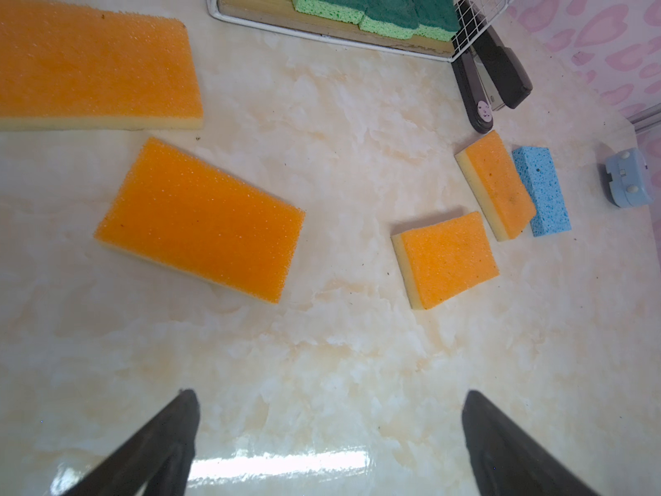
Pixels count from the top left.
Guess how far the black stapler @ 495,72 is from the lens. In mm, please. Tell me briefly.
The black stapler @ 495,72 is at a depth of 336 millimetres.

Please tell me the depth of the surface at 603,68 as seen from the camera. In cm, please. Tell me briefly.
From the lens, the surface at 603,68 is about 57.8 centimetres away.

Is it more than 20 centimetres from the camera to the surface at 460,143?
Yep

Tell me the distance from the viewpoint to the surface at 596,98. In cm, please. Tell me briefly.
The camera is separated from the surface at 596,98 by 58.1 centimetres.

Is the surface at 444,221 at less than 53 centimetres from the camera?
Yep

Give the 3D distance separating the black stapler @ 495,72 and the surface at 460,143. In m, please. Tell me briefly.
distance from the black stapler @ 495,72 to the surface at 460,143 is roughly 0.085 metres

